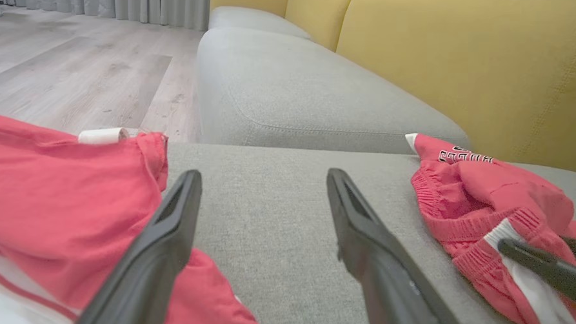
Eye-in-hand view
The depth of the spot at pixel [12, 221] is 5.2 inches.
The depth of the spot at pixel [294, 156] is 15.0 inches.
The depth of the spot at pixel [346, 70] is 36.4 inches.
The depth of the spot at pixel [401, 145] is 25.0 inches.
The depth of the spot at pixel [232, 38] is 43.5 inches.
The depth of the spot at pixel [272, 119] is 22.5 inches.
